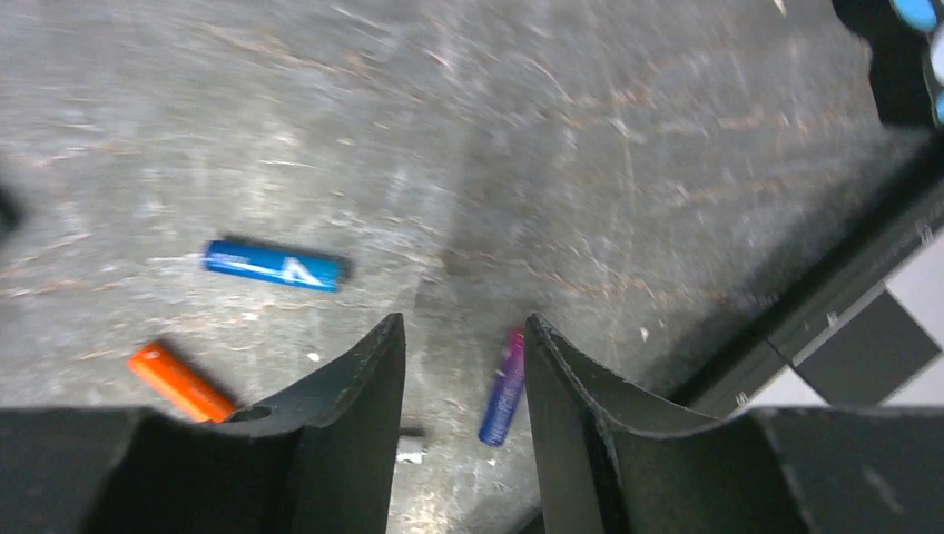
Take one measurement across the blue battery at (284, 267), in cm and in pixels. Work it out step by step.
Actual span ≈ 4.4 cm
Opposite edges: (204, 253), (341, 278)
Apparent span = √((341 - 204)² + (278 - 253)²) = 139 px
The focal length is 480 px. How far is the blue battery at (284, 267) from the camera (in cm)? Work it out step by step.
Distance from the camera = focal length · actual span / apparent span = 480 · 4.4 / 139 = 15.2 cm
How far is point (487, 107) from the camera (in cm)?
14.9
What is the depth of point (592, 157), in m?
0.154
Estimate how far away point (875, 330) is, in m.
0.152
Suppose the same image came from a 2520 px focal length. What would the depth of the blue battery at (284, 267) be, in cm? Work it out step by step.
Distance from the camera = focal length · actual span / apparent span = 2520 · 4.4 / 139 = 79.8 cm
